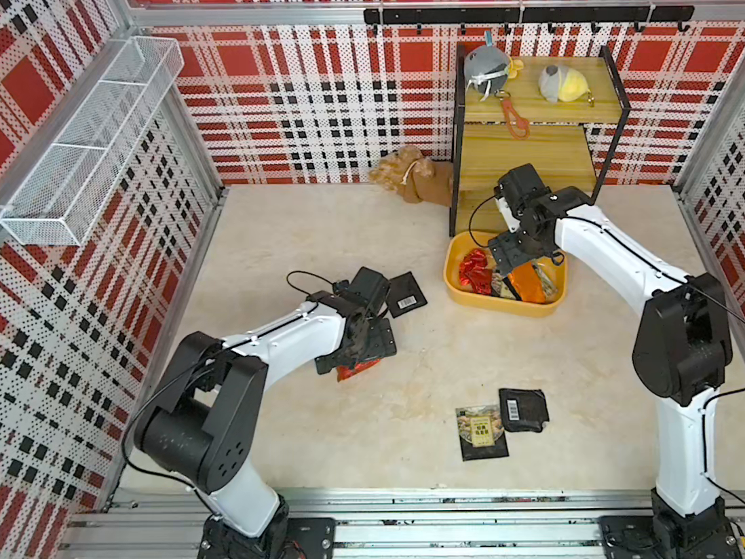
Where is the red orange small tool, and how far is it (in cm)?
(518, 127), 86.2 cm
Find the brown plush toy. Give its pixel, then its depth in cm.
(406, 171), 115.3 cm
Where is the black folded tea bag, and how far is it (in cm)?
(522, 410), 88.2 cm
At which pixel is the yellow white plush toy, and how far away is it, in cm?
(558, 84), 86.6 cm
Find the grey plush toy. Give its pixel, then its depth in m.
(486, 66), 0.870 m
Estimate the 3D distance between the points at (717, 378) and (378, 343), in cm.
50.5
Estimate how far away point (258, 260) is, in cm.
111.0
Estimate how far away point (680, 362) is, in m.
0.54
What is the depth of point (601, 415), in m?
0.88
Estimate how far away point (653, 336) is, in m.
0.55
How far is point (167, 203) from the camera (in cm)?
108.5
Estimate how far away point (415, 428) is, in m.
0.87
